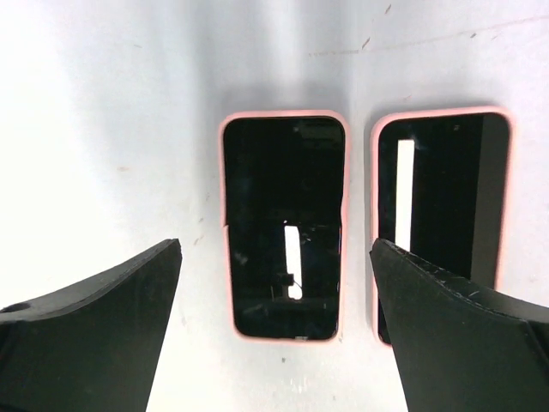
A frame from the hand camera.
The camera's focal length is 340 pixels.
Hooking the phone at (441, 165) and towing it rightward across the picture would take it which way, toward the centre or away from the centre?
away from the centre
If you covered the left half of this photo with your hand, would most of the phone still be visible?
yes
